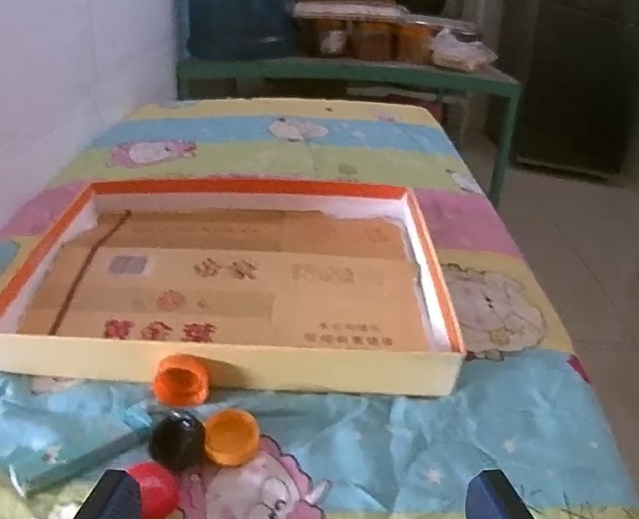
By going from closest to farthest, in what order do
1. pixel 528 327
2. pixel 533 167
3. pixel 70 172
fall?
pixel 528 327 < pixel 70 172 < pixel 533 167

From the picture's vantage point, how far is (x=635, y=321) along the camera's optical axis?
1258 millimetres

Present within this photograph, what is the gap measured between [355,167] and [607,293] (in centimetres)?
113.4

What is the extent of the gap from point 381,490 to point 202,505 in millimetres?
87

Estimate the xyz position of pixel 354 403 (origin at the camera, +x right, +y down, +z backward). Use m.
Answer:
(0.019, 0.079, -0.279)

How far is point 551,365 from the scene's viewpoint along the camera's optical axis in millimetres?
316

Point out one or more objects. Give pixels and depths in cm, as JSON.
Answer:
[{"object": "shallow orange-rimmed box", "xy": [216, 364], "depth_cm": 27.7}, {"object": "red cap", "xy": [157, 493], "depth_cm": 21.2}, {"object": "black cap", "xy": [177, 442], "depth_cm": 23.4}]

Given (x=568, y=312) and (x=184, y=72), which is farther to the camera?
(x=568, y=312)

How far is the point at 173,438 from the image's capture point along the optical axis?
0.237 m

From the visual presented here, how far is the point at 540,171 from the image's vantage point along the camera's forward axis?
2.186 metres

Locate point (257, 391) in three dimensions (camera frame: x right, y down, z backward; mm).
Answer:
(-35, 75, -288)

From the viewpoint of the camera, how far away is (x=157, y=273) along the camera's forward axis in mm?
373

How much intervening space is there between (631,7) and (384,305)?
2.202m

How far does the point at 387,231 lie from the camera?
448 millimetres

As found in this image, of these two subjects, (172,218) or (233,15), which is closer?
(172,218)

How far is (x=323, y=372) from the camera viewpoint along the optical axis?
10.99 inches

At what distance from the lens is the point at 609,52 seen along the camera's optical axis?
1.867 m

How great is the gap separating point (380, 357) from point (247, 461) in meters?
0.089
